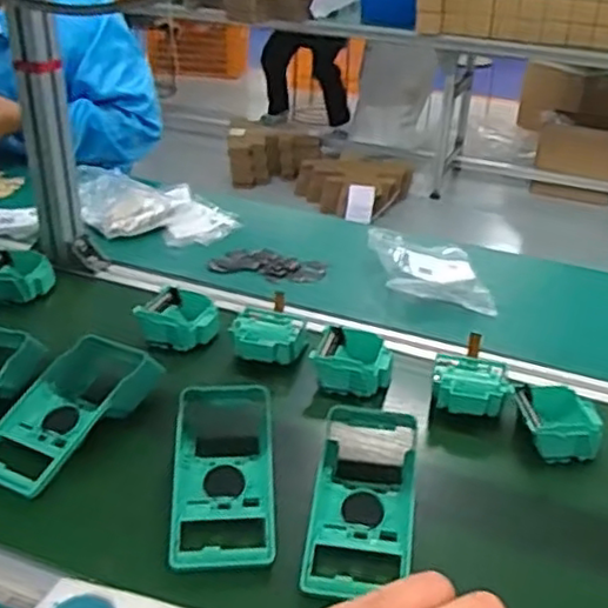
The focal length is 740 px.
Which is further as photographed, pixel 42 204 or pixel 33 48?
pixel 42 204

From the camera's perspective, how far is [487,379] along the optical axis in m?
0.76

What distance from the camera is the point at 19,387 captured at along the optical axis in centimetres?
75.6

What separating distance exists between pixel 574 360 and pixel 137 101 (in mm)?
1000

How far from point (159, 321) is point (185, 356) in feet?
0.17

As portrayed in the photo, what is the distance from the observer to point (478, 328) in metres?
0.94

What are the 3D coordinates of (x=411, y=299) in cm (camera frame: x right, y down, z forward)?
(14.3, -0.6, 97.9)

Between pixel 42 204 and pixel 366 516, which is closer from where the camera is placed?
pixel 366 516

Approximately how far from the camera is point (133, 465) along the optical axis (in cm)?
71.5

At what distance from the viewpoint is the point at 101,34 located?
4.575 ft

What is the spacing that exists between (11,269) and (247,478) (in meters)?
0.51

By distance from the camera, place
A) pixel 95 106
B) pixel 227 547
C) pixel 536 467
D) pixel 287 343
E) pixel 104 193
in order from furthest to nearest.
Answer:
pixel 95 106
pixel 104 193
pixel 287 343
pixel 536 467
pixel 227 547

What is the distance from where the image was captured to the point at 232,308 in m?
0.90

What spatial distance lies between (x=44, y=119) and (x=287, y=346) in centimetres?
43.6

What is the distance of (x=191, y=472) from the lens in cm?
64.6

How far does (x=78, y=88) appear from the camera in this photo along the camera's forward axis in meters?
1.40

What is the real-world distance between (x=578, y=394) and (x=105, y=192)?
32.22 inches

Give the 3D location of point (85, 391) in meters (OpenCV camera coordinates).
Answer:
(-0.225, 0.090, 0.770)

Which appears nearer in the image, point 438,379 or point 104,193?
point 438,379

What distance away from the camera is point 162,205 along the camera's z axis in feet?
3.82

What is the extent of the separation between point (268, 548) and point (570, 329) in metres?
0.56

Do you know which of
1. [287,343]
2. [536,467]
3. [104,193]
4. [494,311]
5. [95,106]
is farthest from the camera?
[95,106]

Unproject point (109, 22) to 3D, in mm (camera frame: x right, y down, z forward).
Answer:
(-362, -525, 1395)
